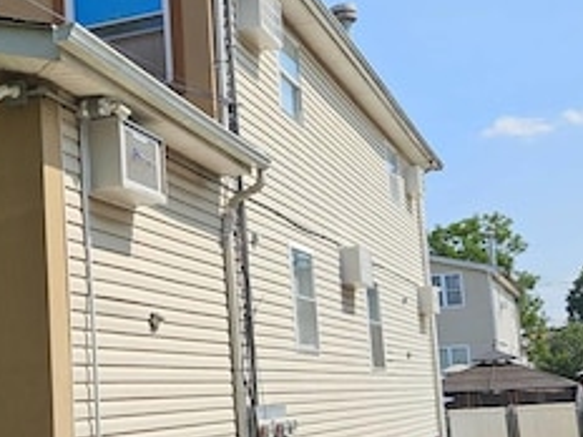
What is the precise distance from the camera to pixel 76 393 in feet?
18.4

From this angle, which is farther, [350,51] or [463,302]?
[463,302]

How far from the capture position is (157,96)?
6.45 m

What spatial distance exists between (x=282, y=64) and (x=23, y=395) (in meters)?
5.84

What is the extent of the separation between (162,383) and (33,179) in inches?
73.1

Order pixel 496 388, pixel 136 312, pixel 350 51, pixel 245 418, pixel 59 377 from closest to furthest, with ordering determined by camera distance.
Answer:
pixel 59 377, pixel 136 312, pixel 245 418, pixel 350 51, pixel 496 388

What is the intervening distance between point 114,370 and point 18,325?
31.9 inches

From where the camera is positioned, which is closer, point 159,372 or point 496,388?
point 159,372

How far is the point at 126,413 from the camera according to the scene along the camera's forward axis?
614 cm

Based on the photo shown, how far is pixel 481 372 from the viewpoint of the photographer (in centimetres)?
1932

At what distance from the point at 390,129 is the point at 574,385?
5993 mm

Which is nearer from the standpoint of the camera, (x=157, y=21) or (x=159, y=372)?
(x=159, y=372)

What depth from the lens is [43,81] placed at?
225 inches

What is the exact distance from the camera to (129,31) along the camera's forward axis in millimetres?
8783

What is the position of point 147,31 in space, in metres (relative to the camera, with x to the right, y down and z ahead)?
(-1.24, -1.60, 8.71)

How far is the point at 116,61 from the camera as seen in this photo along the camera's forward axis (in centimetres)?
587

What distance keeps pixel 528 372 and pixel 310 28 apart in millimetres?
10136

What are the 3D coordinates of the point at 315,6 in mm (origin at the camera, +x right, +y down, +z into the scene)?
(211, -2138, 10588)

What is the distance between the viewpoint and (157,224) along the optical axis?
7046 millimetres

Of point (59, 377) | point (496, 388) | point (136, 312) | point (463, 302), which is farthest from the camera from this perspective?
point (463, 302)

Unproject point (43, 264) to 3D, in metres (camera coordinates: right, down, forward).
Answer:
(-1.37, 0.25, 5.51)

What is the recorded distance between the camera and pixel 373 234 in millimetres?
13858

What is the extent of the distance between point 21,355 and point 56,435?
19.1 inches
